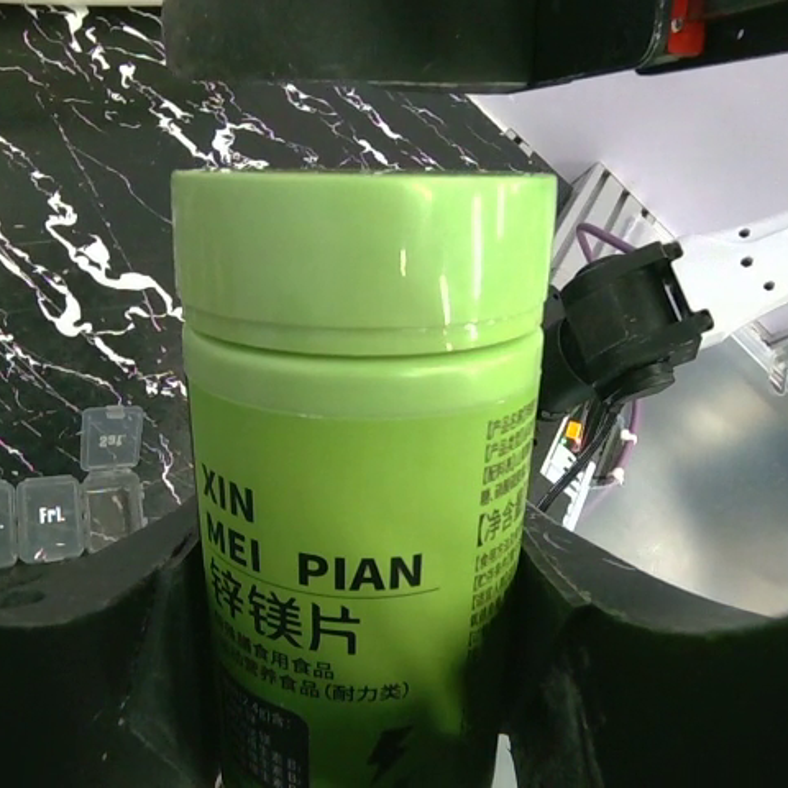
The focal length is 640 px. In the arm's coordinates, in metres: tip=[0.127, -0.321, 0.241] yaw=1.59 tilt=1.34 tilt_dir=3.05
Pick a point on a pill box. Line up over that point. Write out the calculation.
Pill box: pixel (41, 513)
Going straight down, the gripper lands at: (164, 604)
Offset right in the image ≈ -0.066 m
Offset up in the image ≈ 0.033 m
Image right, in the arm's axes = (cos(yaw), sin(yaw)) = (cos(1.59), sin(1.59)) = (-0.019, 1.000)
Image up, in the arm's axes = (-sin(yaw), cos(yaw)) = (-1.000, -0.019)
Move = offset right × image right + offset up × image up = -0.066 × (-0.019, 1.000) + 0.033 × (-1.000, -0.019) = (-0.032, -0.067) m
New position = tip + move = (0.127, -0.321) + (-0.032, -0.067) = (0.095, -0.388) m
Distance to move = √((-0.032)² + (-0.067)²) = 0.074 m
Lined up before moving (within 0.02 m)? 0.074 ≥ 0.02, so no
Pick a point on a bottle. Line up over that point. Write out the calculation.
Bottle: pixel (358, 411)
Going straight down, the gripper lands at: (164, 604)
Offset right in the image ≈ -0.035 m (measured parallel to the ground, though from here the point appears right of the landing spot)
Offset up in the image ≈ -0.018 m (measured parallel to the ground, though from here the point appears above the landing spot)
Image right, in the arm's axes = (cos(yaw), sin(yaw)) = (cos(1.59), sin(1.59)) = (-0.019, 1.000)
Image up, in the arm's axes = (-sin(yaw), cos(yaw)) = (-1.000, -0.019)
Move = offset right × image right + offset up × image up = -0.035 × (-0.019, 1.000) + (-0.018) × (-1.000, -0.019) = (0.019, -0.035) m
New position = tip + move = (0.127, -0.321) + (0.019, -0.035) = (0.146, -0.356) m
Distance to move = √(0.019² + (-0.035)²) = 0.040 m
Lined up before moving (within 0.02 m)? 0.040 ≥ 0.02, so no
